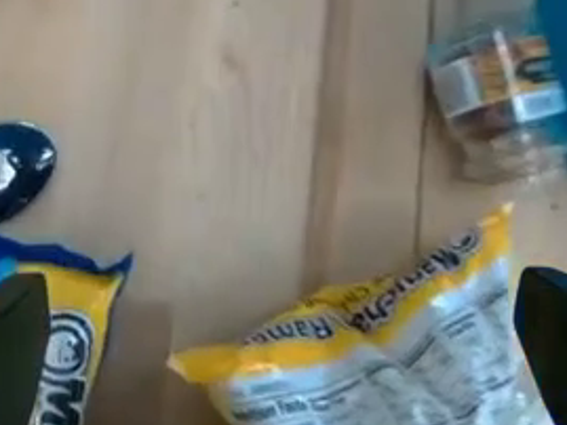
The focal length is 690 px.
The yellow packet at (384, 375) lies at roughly 203 millimetres from the camera.
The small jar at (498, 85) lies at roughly 242 millimetres from the camera.
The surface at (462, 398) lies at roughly 199 millimetres from the camera.
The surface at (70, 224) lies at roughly 218 millimetres from the camera.
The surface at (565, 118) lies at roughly 252 millimetres from the camera.
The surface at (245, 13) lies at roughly 248 millimetres from the camera.
